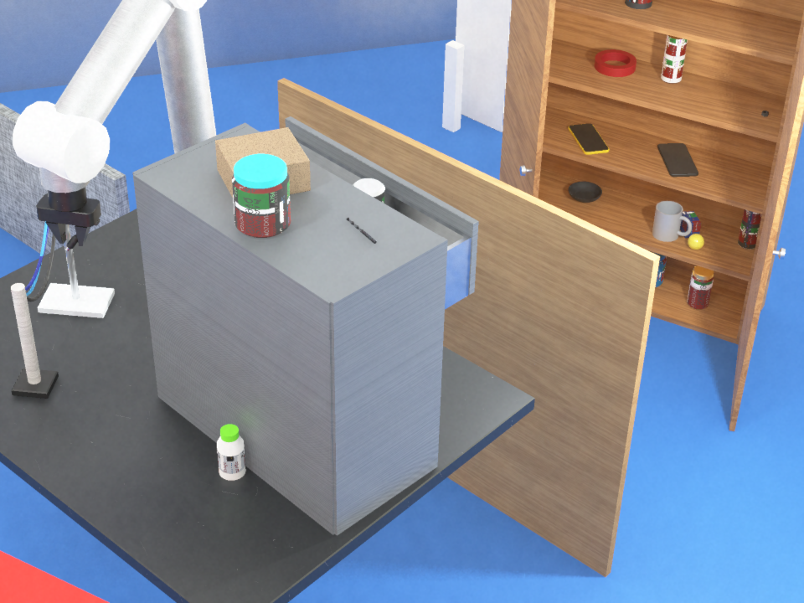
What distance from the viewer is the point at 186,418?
2474 millimetres

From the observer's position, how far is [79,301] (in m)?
2.714

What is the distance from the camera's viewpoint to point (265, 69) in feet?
16.620

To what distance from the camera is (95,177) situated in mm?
3712

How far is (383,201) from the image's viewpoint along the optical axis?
2262 millimetres

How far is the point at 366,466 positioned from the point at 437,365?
0.640ft

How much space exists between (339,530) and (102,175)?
1721mm

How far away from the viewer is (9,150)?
13.032ft

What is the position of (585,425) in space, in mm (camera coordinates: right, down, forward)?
(388, 262, 2993)

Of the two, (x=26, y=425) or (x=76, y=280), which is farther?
(x=76, y=280)

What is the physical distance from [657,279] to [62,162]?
2214 millimetres

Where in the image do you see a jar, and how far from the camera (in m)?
[261, 195], 2.055 m

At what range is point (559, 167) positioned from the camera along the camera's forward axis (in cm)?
409.0

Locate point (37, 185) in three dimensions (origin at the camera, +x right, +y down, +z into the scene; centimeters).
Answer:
(-101.7, -32.3, 395.3)

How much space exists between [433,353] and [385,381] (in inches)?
4.10

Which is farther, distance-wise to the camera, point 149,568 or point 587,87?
point 587,87

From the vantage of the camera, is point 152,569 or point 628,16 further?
point 628,16

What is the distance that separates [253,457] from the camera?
2351 millimetres
